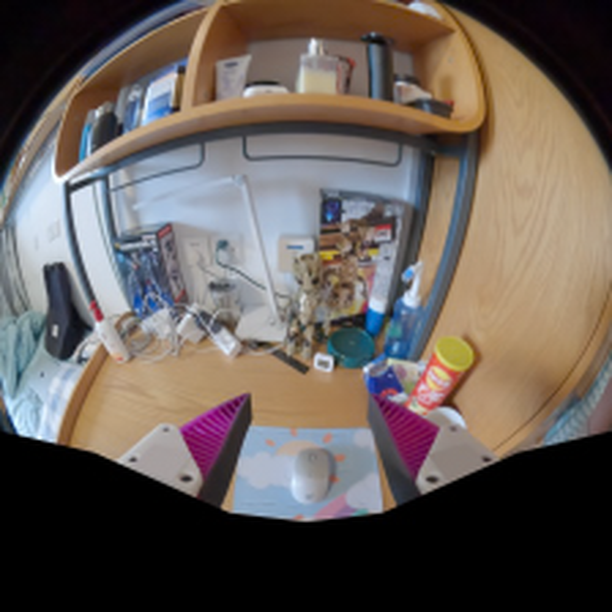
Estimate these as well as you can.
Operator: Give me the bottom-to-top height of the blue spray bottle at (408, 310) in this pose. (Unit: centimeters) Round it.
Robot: ~25 cm.
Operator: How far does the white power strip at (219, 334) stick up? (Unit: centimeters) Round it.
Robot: ~10 cm.
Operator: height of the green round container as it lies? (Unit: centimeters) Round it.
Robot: ~4 cm.
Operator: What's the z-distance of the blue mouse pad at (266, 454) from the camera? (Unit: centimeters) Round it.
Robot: ~38 cm.
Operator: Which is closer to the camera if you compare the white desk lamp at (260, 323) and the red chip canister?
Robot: The red chip canister.
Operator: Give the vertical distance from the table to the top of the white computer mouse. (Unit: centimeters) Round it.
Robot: ~5 cm.
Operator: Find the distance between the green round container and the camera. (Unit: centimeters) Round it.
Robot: ~57 cm.
